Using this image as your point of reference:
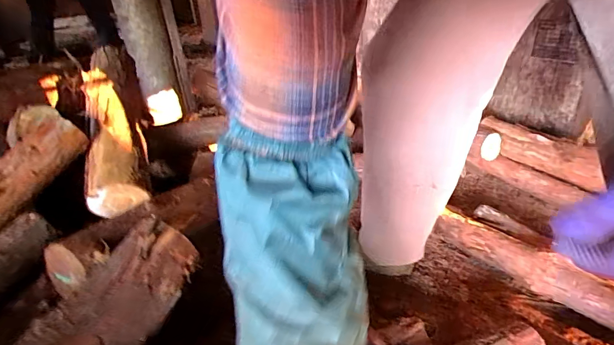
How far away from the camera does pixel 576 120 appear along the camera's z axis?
1.041 meters

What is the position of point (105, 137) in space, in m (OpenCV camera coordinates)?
(-0.440, -0.076, 0.807)

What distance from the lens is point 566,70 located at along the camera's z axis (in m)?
1.010

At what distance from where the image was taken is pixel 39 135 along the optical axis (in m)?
0.721

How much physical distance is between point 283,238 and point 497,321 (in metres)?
0.560

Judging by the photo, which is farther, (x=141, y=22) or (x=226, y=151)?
(x=141, y=22)

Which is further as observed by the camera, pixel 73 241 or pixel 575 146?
pixel 575 146

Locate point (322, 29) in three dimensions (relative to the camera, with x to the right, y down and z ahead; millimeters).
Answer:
(9, -79, 205)

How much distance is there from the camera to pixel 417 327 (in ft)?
1.921

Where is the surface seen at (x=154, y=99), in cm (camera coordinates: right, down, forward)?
(-62.1, -29.8, 150.6)

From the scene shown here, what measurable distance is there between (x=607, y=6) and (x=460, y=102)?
0.186 meters

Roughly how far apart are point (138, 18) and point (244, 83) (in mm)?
1377

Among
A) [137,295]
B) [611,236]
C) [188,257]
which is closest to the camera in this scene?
[611,236]

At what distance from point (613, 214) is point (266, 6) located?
0.929 feet

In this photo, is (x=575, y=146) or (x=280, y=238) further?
(x=575, y=146)

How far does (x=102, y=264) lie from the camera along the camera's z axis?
0.564 m

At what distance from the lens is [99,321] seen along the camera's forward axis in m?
0.483

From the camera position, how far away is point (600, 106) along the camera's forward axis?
15.52 inches

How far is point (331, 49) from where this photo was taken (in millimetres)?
213

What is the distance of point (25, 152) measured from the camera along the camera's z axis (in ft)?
2.343

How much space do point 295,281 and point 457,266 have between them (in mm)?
622

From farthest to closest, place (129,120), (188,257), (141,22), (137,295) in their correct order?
(141,22)
(129,120)
(188,257)
(137,295)

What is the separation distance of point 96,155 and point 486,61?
0.752 m
